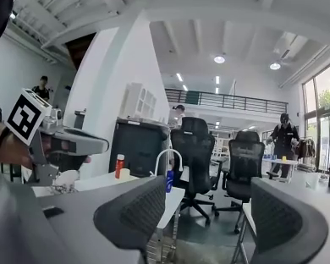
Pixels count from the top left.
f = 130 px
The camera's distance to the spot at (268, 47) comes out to 4.04 meters.
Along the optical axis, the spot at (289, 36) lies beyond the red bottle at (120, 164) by 1.25 meters.
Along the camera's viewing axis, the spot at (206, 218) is 1.27 meters out.
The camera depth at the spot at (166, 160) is 1.62 meters.
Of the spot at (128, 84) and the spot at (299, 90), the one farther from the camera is the spot at (299, 90).
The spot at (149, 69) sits 3.42 meters from the camera.
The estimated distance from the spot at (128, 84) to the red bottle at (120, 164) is 2.10 meters.
